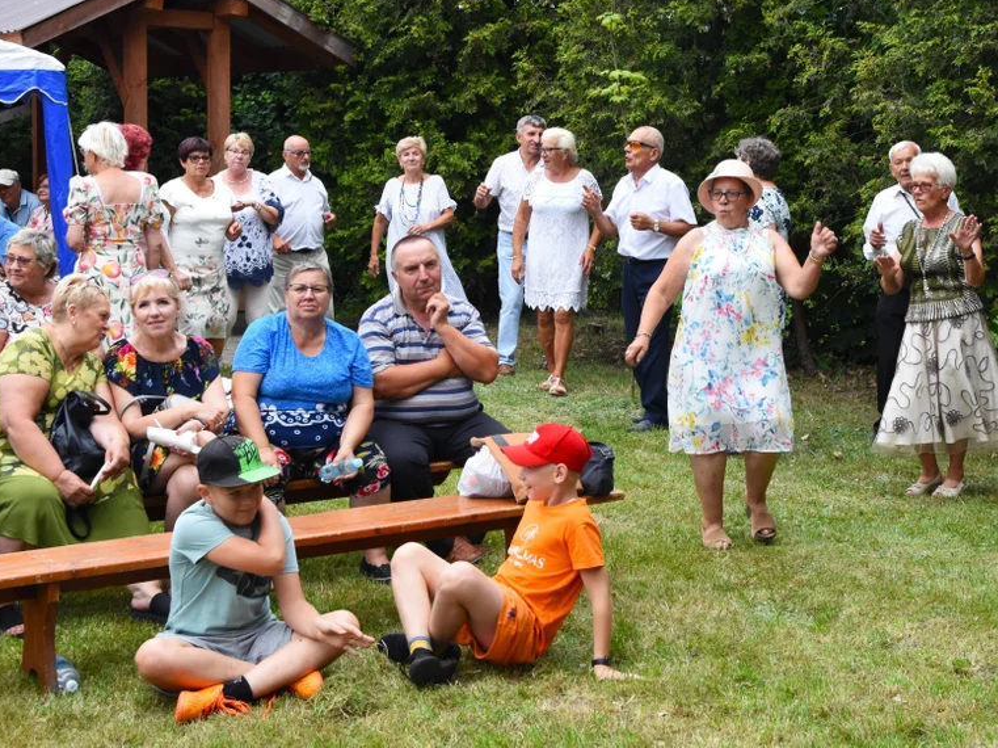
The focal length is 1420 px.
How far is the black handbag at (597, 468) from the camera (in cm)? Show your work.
Edge pixels: (598, 441), (596, 497)
Real span ≈ 21.5 cm
Span in pixels = sqrt((598 - 596)^2 + (497 - 441)^2) = 56 px
Distance from the camera = focal length * real span / span in pixels = 1420 * 21.5 / 56 = 545.2 cm
